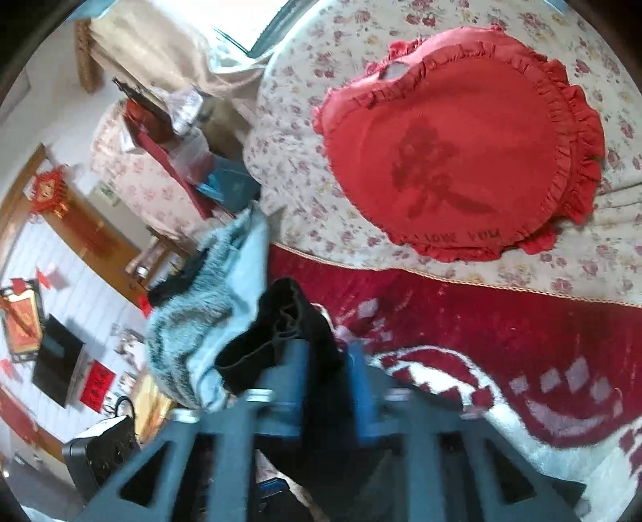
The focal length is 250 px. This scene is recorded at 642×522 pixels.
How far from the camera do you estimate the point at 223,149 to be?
107.1 centimetres

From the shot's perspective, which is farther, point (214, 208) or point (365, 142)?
point (214, 208)

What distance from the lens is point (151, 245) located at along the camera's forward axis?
1283 millimetres

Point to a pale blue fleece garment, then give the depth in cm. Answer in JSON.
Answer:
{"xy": [225, 297], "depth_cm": 51.3}

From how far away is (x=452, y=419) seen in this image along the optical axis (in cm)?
6.9

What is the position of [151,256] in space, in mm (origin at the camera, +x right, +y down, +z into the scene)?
(-1066, -175, 1265)

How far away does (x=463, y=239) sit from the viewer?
0.935ft

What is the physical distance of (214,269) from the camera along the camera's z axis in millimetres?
536

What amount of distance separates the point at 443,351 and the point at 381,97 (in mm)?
294

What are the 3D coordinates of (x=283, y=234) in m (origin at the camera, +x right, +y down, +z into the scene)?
(-0.104, -0.133, 0.636)

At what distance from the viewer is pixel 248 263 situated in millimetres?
562

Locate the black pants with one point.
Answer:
[281, 321]

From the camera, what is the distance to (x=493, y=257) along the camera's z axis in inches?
10.93

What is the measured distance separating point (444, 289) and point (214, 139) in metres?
1.285

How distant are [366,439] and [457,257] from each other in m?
0.318

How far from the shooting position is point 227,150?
1.078 m

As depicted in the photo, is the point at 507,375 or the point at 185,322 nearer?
the point at 507,375

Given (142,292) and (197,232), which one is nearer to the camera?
(142,292)

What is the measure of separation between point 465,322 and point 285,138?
65.3 centimetres
